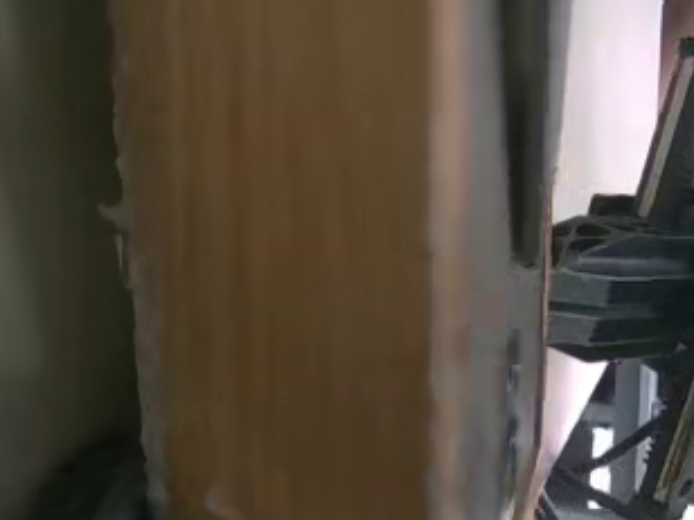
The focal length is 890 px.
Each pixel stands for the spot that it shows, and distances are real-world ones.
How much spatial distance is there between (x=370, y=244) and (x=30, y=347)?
0.120 feet

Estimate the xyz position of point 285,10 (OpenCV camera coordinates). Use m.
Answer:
(-0.004, -0.016, 0.061)

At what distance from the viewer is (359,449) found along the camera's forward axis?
0.204 ft

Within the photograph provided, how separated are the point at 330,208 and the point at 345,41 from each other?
11mm

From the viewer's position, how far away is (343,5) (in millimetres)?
60

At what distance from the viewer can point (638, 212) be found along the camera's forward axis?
0.222 meters

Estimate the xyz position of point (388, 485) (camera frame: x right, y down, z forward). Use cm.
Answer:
(0.3, 1.6, 6.2)

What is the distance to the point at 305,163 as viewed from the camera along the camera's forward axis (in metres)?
0.062

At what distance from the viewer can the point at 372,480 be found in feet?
0.204

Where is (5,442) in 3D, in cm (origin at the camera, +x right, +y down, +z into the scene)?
(-3.0, 1.6, 7.8)

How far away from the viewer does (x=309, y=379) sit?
0.206 feet

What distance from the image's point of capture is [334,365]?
2.44 inches

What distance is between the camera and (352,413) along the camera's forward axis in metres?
0.062

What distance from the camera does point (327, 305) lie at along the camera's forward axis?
0.203 feet

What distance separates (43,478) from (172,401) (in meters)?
0.024

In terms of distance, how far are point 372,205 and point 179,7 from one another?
19 mm
